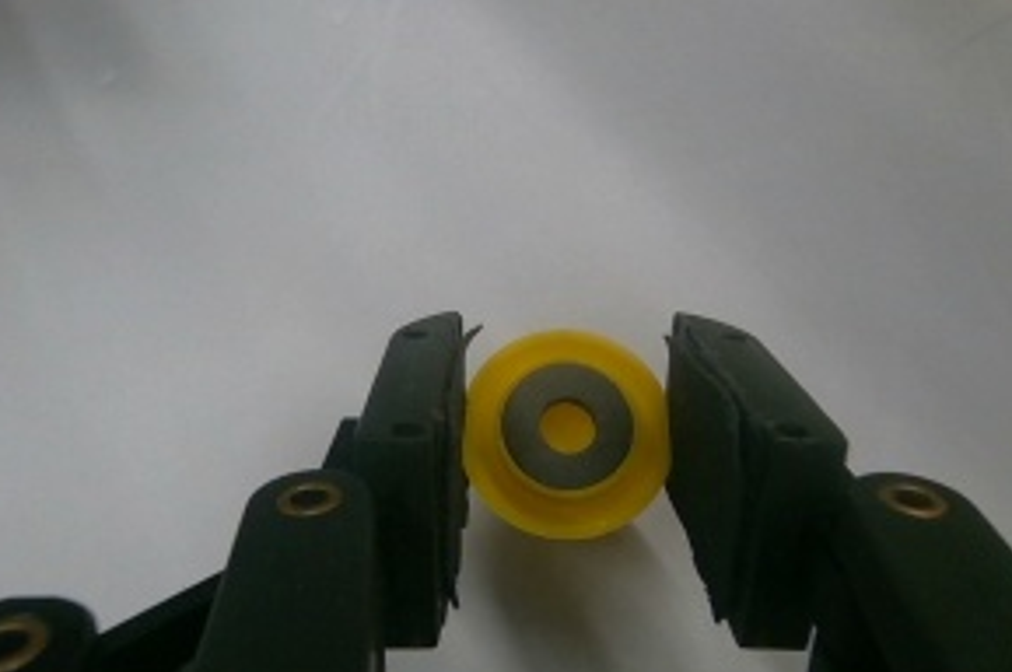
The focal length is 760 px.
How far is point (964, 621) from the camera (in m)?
0.05
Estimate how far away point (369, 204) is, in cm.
15.5
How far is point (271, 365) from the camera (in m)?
0.14
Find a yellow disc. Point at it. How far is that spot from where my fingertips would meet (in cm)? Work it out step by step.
Where the fingertips would meet: at (566, 404), depth ≈ 11.2 cm
Yellow disc: at (565, 456), depth ≈ 8.7 cm
Forward = object depth − fingertip depth = 8.7 − 11.2 = -2.5 cm
Right of the fingertips ≈ -0.2 cm
Down from the fingertips ≈ 0.4 cm
Straight-line distance = √(forward² + right² + down²) = √((-2.5)² + (-0.2)² + 0.4²) = 2.5 cm
